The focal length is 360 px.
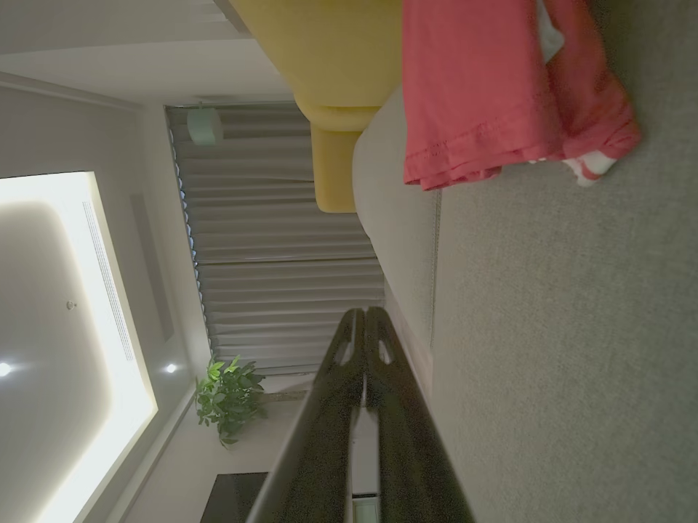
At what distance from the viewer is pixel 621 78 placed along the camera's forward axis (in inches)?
5.36

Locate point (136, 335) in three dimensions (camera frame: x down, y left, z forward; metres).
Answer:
(0.677, 1.944, 3.276)

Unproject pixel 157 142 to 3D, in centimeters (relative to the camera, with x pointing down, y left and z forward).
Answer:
(-113.1, 181.6, 353.3)

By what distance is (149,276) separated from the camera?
360.1 centimetres

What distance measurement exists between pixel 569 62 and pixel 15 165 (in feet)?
9.564

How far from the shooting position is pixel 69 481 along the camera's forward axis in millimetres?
2495

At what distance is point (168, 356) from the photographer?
384.6 centimetres

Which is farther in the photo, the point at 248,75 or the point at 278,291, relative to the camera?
the point at 278,291

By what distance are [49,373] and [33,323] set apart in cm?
38.0

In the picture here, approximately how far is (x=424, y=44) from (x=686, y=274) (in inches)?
6.58

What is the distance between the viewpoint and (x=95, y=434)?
2818mm

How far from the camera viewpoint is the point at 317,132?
8.935 feet

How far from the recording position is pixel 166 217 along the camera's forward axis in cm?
372.9

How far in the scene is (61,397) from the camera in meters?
2.518

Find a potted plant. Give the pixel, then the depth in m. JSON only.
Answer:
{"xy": [227, 396], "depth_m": 3.299}

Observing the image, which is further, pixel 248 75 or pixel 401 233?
pixel 248 75

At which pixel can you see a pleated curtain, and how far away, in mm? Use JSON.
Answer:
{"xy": [281, 240], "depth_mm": 3861}

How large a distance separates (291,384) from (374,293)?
1.444 meters

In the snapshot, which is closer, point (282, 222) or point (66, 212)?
point (66, 212)
